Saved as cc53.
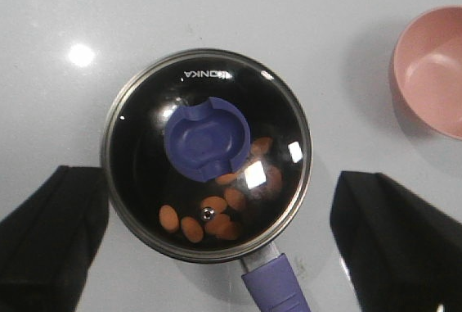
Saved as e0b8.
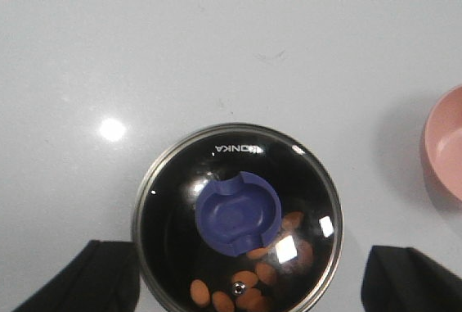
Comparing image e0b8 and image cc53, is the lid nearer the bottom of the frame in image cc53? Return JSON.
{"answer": "no"}
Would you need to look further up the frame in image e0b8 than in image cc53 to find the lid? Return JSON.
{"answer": "no"}
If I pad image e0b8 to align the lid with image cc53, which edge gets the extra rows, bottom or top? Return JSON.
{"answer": "bottom"}
